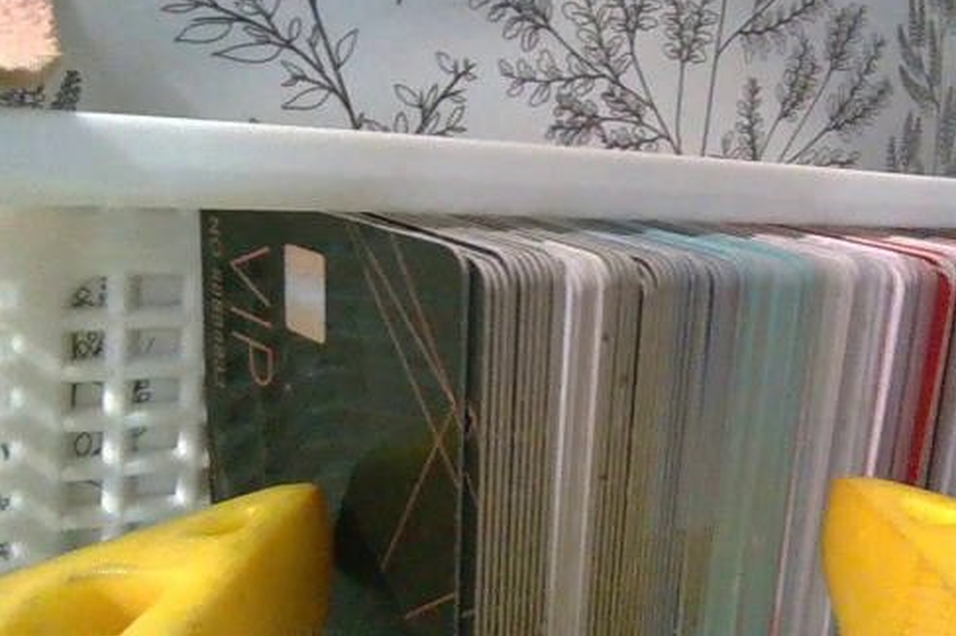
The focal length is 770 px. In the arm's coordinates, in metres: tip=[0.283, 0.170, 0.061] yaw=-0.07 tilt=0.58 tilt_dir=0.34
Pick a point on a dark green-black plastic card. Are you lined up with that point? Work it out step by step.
Dark green-black plastic card: pixel (358, 424)
Spot straight below the gripper: (578, 519)
Error right in the picture ≈ -0.023 m
Error up in the picture ≈ 0.014 m
Picture right, in the arm's axes = (cos(yaw), sin(yaw)) = (cos(-0.07), sin(-0.07)) = (0.998, -0.070)
Picture up, in the arm's axes = (-sin(yaw), cos(yaw)) = (0.070, 0.998)
Move = error right × picture right + error up × picture up = -0.023 × (0.998, -0.070) + 0.014 × (0.070, 0.998) = (-0.022, 0.016) m
Target = tip + move = (0.283, 0.170) + (-0.022, 0.016) = (0.261, 0.186) m
Distance to move = √((-0.022)² + 0.016²) = 0.027 m
Lined up (within 0.02 m)? 0.027 ≥ 0.02, so no
